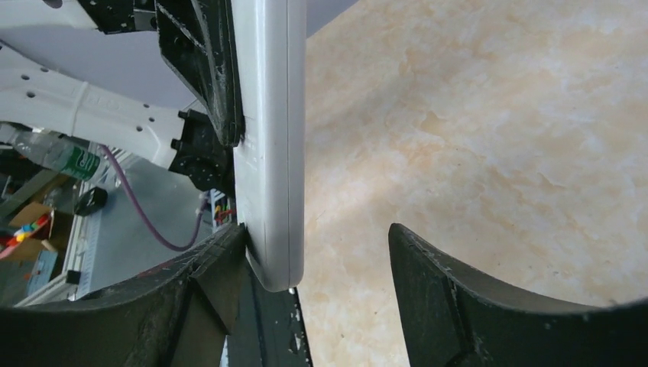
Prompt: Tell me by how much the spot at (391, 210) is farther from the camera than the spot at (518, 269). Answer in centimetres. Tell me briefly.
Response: 9.1 centimetres behind.

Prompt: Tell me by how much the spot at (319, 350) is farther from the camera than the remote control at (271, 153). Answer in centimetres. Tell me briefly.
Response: 26.4 centimetres behind.

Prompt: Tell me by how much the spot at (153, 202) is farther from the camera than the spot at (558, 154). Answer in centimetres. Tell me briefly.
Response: 34.3 centimetres behind.

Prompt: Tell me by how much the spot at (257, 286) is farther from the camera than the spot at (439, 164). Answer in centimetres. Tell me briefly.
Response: 6.2 centimetres behind.

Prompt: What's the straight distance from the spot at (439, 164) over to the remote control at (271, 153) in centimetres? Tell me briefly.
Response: 32.0 centimetres or so.

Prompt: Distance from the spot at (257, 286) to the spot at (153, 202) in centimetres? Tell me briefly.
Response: I'd say 35.2 centimetres.

